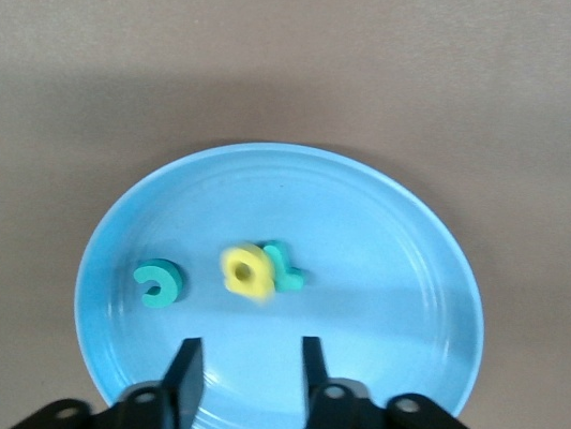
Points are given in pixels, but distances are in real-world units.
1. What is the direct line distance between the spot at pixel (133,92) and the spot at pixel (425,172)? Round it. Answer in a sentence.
distance from the spot at pixel (133,92) to the spot at pixel (425,172) is roughly 6 inches
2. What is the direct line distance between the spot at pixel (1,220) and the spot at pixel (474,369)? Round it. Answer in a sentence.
distance from the spot at pixel (1,220) to the spot at pixel (474,369) is roughly 10 inches
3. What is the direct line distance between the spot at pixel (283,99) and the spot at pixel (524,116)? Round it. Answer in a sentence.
distance from the spot at pixel (283,99) to the spot at pixel (524,116) is roughly 4 inches
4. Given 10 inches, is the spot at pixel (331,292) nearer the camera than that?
yes
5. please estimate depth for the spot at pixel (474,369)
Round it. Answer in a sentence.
The estimated depth of the spot at pixel (474,369) from the camera is 8 inches.
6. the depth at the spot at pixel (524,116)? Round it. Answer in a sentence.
The estimated depth of the spot at pixel (524,116) from the camera is 7 inches.
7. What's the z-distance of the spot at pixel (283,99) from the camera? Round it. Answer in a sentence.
The spot at pixel (283,99) lies at roughly 7 inches from the camera.
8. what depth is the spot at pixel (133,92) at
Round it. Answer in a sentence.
By my estimate, the spot at pixel (133,92) is 8 inches from the camera.
